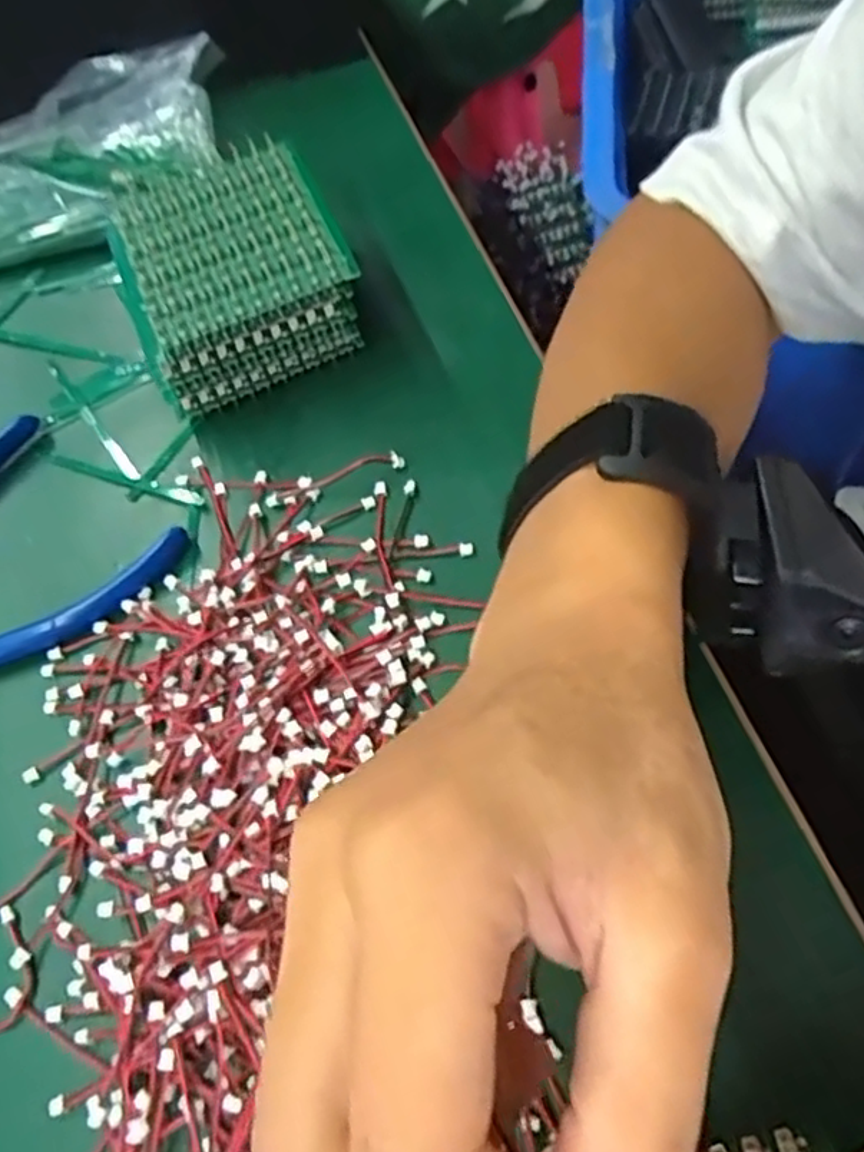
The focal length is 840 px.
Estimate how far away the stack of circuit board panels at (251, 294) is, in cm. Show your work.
Opposite edges: (182, 168), (269, 389)
Real span: about 10.1 cm
Span in the image = sqrt((269 - 182)^2 + (389 - 168)^2) = 238 px
Distance = focal length * real span / span in the image = 840 * 10.1 / 238 = 35.6 cm
